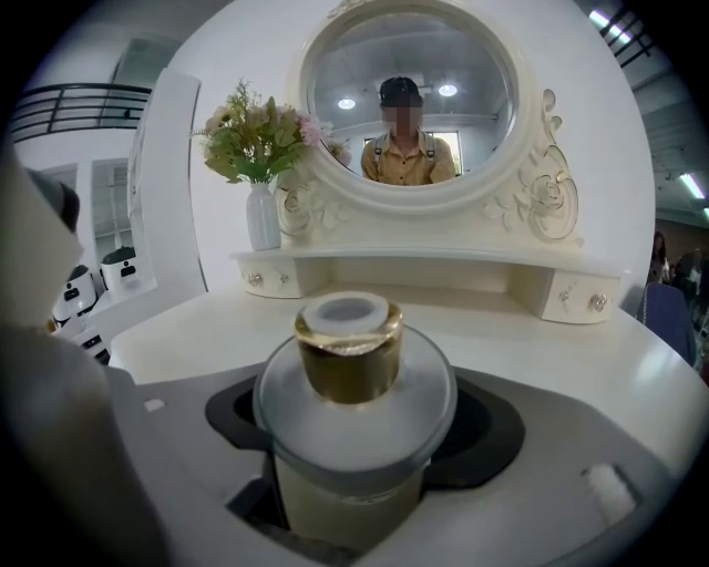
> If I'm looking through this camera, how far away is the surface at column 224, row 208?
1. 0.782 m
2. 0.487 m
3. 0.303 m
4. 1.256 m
2.
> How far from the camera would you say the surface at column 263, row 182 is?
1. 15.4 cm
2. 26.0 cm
2.
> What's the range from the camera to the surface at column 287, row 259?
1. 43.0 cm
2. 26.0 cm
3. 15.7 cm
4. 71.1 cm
2.
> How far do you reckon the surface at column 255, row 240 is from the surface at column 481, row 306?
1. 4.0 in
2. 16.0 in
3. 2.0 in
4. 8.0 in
2.
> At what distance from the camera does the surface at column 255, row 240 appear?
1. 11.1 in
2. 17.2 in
1.
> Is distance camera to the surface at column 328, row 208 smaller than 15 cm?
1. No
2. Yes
1.
